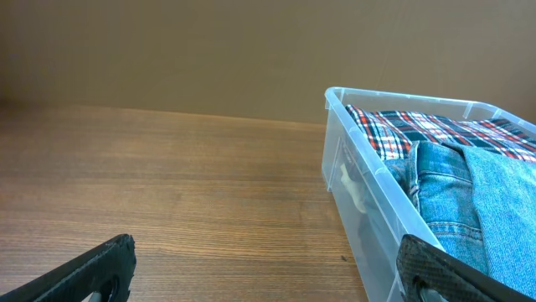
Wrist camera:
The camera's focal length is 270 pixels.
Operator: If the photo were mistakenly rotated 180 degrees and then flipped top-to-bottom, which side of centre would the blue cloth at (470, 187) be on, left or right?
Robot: left
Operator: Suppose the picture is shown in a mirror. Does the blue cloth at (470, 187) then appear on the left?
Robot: yes
